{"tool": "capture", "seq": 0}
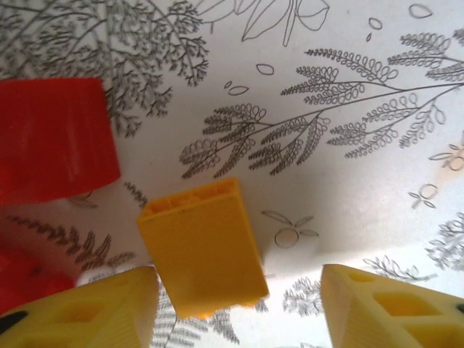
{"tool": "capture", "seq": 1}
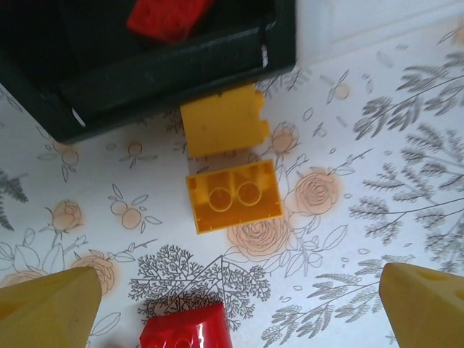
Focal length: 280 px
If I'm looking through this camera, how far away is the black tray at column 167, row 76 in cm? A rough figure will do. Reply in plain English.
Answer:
The black tray at column 167, row 76 sits about 13 centimeters away.
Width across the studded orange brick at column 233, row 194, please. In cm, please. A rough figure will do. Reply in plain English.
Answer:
I'd say 3 centimeters.
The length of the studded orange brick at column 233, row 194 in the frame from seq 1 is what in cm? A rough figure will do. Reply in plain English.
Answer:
Maybe 5 centimeters.
